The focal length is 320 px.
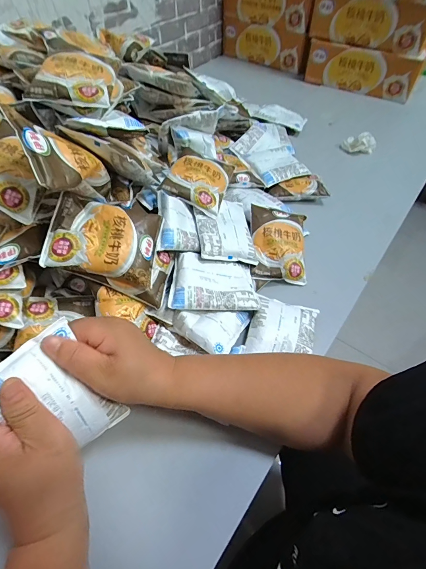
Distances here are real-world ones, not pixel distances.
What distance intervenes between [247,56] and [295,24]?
0.187 meters

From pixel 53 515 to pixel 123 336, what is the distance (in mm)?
145

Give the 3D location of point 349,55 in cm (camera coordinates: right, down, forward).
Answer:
(38.3, -64.4, 89.2)

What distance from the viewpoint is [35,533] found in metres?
0.236

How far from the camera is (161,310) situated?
420mm

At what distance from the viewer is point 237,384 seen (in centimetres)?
32.4

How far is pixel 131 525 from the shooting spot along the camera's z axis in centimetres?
32.4

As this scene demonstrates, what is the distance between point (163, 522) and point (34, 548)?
138 mm

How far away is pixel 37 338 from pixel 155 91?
0.454 metres

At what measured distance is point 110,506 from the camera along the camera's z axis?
0.327 meters

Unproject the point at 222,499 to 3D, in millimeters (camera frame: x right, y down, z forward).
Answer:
(10, 233, 344)

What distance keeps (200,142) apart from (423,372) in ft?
1.529

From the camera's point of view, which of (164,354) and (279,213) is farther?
(279,213)

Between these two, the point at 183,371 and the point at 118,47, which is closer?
the point at 183,371

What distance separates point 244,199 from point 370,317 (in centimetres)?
150.1

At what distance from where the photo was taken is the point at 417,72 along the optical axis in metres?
0.843

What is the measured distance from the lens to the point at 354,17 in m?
0.860

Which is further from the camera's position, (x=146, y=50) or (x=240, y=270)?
(x=146, y=50)

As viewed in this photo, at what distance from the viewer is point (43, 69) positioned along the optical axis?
0.398m

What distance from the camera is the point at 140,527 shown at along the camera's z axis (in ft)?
1.067

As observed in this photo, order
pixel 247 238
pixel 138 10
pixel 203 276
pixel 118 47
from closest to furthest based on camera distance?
pixel 203 276 → pixel 247 238 → pixel 118 47 → pixel 138 10

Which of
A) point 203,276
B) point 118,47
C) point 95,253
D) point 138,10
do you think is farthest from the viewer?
point 138,10

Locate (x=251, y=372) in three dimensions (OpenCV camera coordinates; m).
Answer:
(0.040, 0.093, 0.335)
